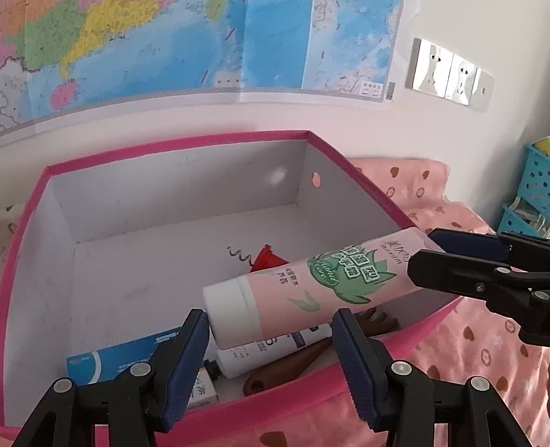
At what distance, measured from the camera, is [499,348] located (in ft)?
0.714

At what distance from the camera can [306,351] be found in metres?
0.201

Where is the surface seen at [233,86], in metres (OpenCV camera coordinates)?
(-0.045, -0.153, 0.283)

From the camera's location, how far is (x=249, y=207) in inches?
13.65

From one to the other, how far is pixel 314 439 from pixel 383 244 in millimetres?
148

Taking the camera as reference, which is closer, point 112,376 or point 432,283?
point 432,283

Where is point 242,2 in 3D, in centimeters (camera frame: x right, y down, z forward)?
(-3.3, -23.1, 22.4)

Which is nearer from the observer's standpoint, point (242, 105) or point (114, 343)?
point (114, 343)

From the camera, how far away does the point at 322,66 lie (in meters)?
0.298

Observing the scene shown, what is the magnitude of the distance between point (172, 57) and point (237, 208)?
0.638 feet

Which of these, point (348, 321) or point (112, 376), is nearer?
point (348, 321)

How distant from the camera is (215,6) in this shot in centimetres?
21.8

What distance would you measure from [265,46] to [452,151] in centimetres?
41.9

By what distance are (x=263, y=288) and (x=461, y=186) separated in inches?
24.37

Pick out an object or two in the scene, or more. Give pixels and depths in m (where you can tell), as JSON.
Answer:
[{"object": "turquoise basket", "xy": [543, 191]}, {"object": "red corkscrew", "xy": [266, 257], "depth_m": 0.250}, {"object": "blue carton", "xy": [121, 359], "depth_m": 0.160}, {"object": "map", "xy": [134, 14]}, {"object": "pink box", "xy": [180, 146], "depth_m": 0.259}, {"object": "white bottle", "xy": [271, 346]}]

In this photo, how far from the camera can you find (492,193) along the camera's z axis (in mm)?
620

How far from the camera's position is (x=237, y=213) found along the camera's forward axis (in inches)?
13.56

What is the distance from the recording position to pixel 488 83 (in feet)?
1.255
